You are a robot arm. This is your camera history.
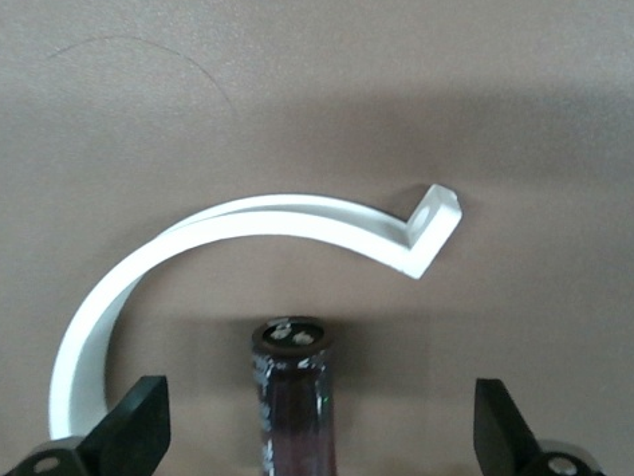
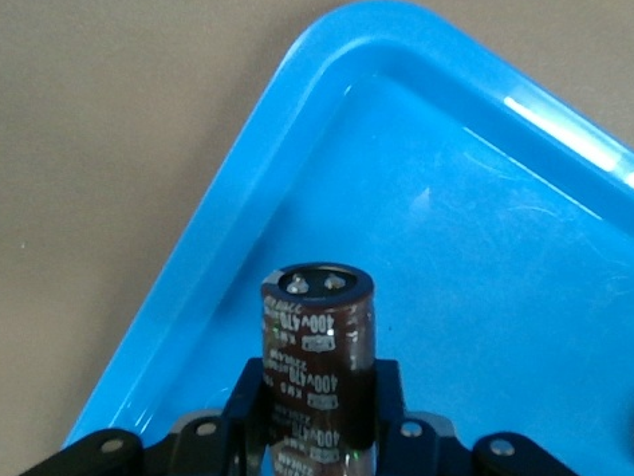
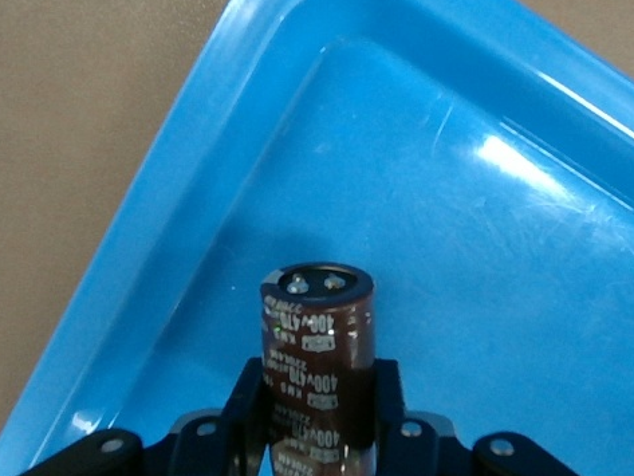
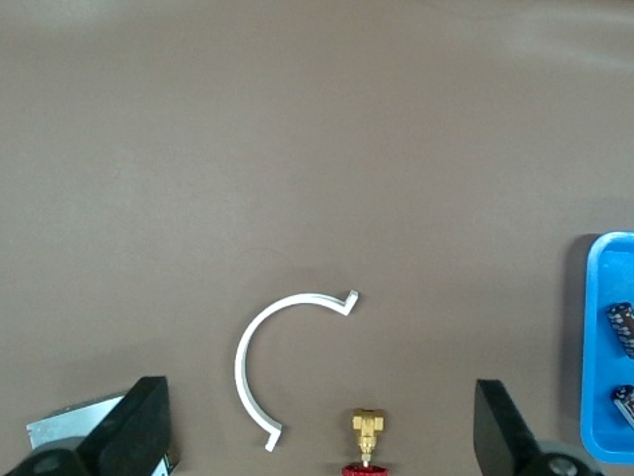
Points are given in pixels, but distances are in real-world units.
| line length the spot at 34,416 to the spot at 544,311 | 60.3 cm |
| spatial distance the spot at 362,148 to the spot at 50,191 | 36.9 cm |
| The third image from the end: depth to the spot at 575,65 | 19.1 cm |
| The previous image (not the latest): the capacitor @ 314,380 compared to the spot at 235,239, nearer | The capacitor @ 314,380 |
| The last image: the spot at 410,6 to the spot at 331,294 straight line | 36.4 cm |
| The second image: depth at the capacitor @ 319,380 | 13.5 cm |
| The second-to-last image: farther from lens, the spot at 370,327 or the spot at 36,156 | The spot at 36,156 |
